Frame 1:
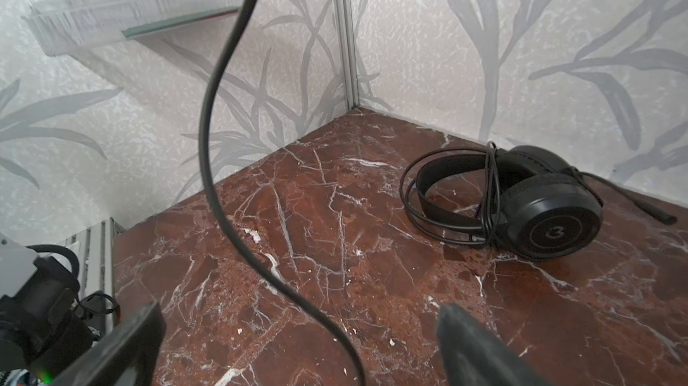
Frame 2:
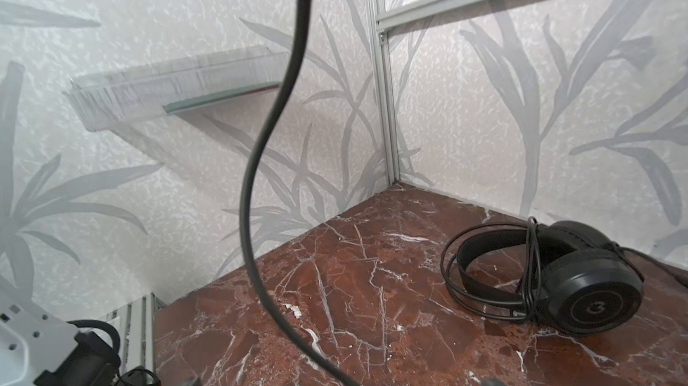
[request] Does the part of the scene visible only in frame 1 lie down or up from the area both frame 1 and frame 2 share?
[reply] Down.
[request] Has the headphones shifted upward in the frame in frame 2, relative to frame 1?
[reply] No.
